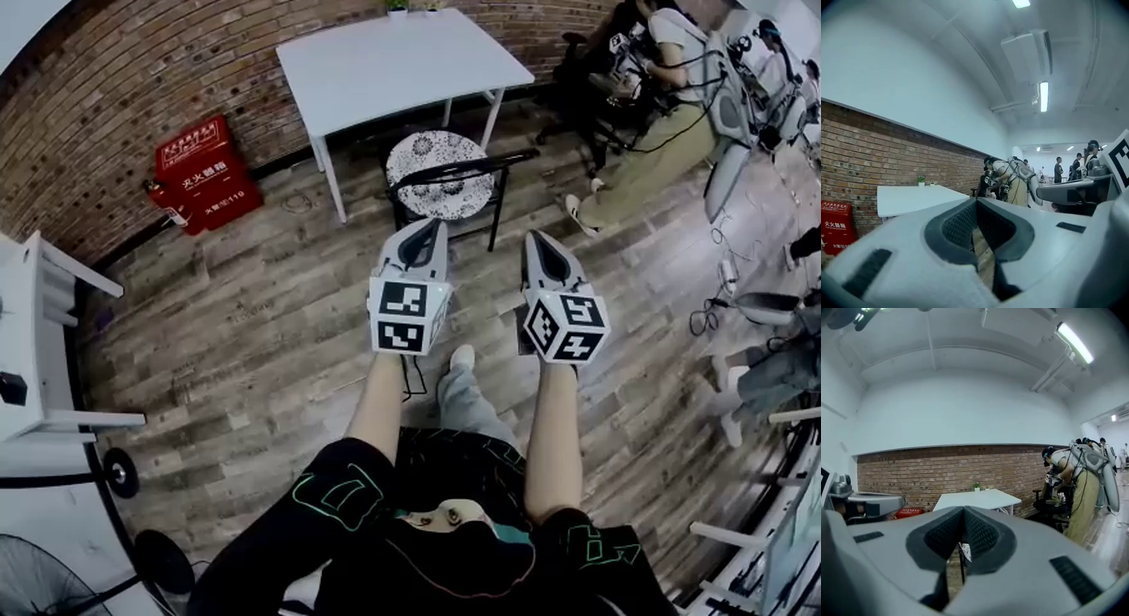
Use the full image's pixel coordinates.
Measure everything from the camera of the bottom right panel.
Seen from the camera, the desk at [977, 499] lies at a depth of 37.3in.
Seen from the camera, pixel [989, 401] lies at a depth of 54.8in.
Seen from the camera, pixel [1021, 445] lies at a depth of 62.0in.
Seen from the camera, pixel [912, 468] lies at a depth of 45.3in.
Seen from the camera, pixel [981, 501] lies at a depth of 34.1in.
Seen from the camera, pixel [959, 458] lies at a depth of 51.9in.
